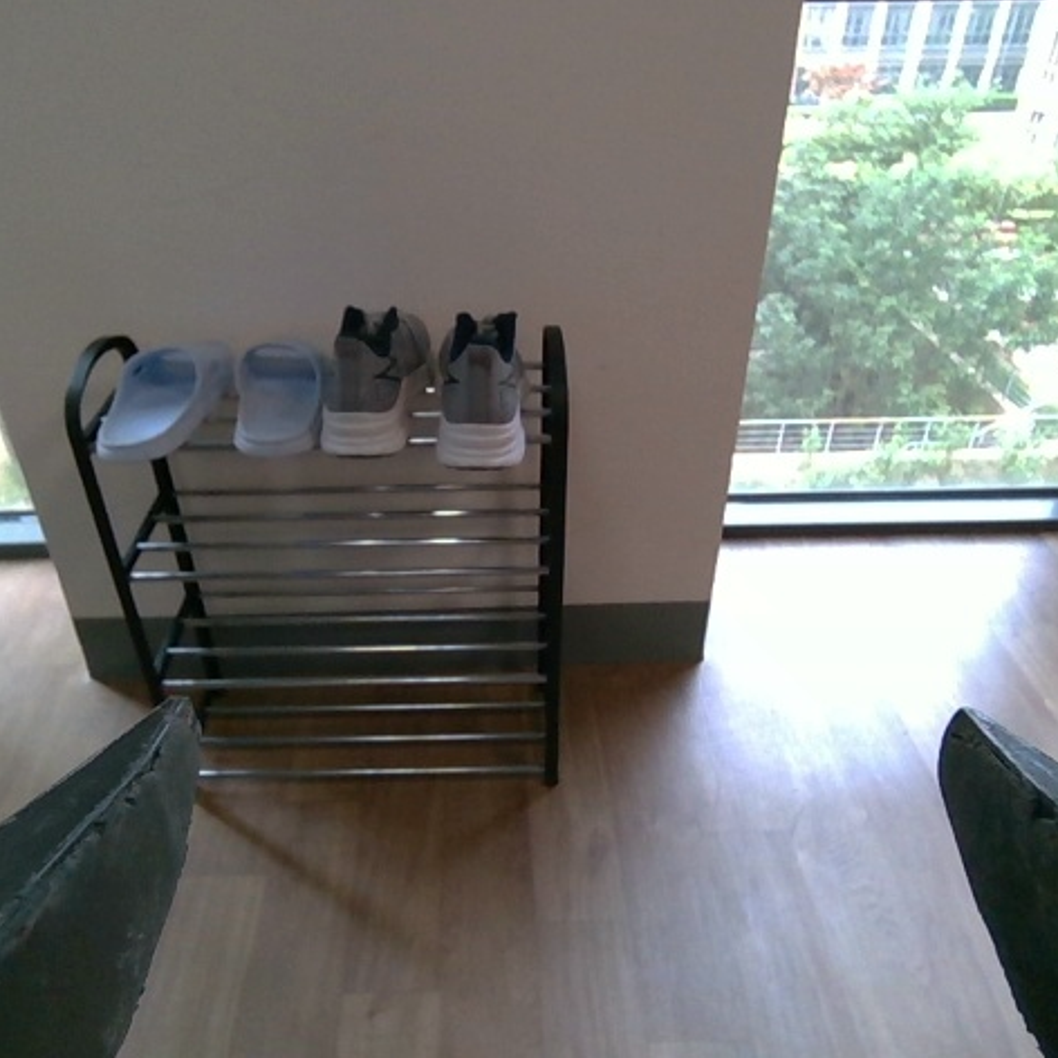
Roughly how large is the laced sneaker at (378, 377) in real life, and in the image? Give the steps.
True size: about 14.1 cm
Edges: (371, 453), (385, 314)
Size in the image = sqrt((385 - 371)^2 + (453 - 314)^2) = 140 px
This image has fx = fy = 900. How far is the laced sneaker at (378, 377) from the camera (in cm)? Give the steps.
Distance from the camera = focal length * true size / size in the image = 900 * 14.1 / 140 = 90.6 cm
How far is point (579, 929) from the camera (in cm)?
93.8
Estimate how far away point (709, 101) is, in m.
0.860
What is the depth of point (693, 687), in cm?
125.7
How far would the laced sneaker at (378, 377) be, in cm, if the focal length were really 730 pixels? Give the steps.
Distance from the camera = focal length * true size / size in the image = 730 * 14.1 / 140 = 73.5 cm
